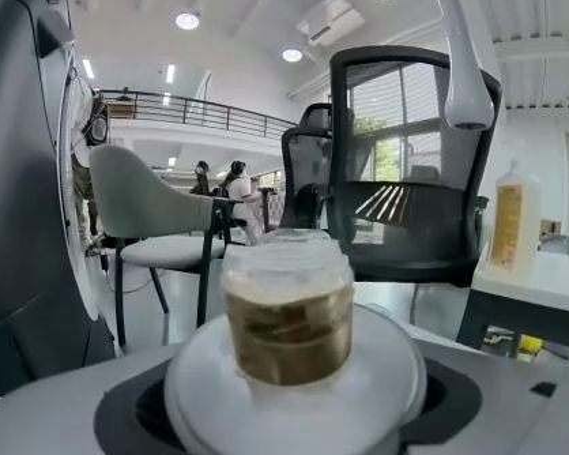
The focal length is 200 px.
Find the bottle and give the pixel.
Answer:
(289, 322)

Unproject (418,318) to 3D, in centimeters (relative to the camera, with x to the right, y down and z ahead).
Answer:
(72.3, 48.9, 92.5)

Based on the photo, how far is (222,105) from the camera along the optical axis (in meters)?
5.281

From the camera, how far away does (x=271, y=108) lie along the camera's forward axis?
6.152 m

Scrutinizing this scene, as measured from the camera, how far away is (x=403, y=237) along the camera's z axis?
51.0 centimetres

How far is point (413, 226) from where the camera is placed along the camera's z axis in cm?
50.6

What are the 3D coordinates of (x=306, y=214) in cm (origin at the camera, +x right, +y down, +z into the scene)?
(12.7, -7.4, 115.9)

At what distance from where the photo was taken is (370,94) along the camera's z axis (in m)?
0.414

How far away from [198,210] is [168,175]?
6.070m

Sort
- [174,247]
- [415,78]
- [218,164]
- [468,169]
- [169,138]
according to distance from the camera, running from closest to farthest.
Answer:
[415,78], [468,169], [174,247], [169,138], [218,164]

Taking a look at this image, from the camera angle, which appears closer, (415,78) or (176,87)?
(415,78)

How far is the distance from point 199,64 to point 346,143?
21.828 feet

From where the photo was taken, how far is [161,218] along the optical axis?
0.547m

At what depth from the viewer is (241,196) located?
8.193ft

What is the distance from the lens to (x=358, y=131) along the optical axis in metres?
0.464

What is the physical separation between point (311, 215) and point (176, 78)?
249.76 inches

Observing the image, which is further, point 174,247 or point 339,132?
point 174,247

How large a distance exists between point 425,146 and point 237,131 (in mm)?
5995
